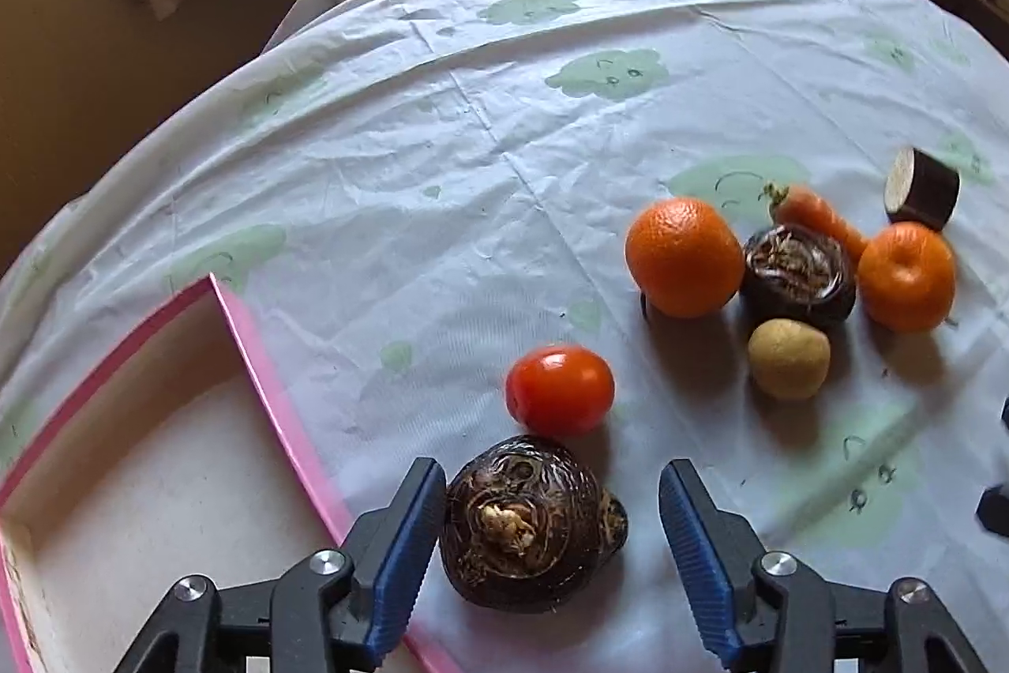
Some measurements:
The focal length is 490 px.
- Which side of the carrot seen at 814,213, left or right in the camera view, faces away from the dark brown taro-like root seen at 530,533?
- Right
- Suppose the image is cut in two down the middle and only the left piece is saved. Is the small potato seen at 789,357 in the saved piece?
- No
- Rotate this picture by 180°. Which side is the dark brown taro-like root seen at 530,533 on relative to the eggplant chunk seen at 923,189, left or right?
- Right
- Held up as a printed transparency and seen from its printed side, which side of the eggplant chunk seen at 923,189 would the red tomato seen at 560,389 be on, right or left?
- Left
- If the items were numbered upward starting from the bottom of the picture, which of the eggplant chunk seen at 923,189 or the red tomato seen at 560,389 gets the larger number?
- The eggplant chunk
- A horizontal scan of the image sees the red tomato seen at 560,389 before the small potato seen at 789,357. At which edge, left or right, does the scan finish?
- Right
